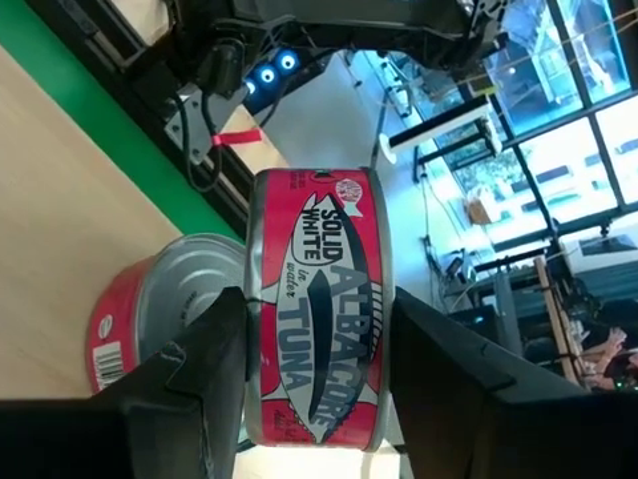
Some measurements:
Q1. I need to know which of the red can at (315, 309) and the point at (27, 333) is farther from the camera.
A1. the point at (27, 333)

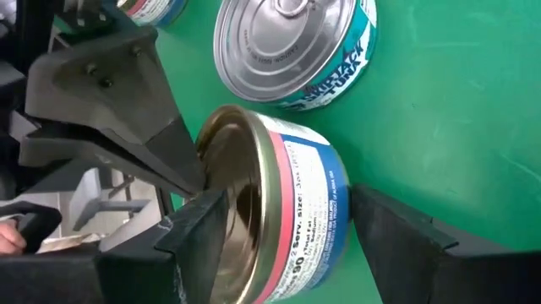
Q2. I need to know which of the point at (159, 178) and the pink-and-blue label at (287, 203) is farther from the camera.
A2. the point at (159, 178)

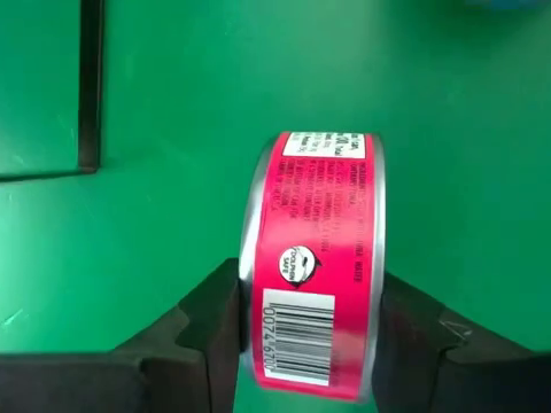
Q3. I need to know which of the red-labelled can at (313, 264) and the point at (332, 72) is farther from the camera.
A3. the point at (332, 72)

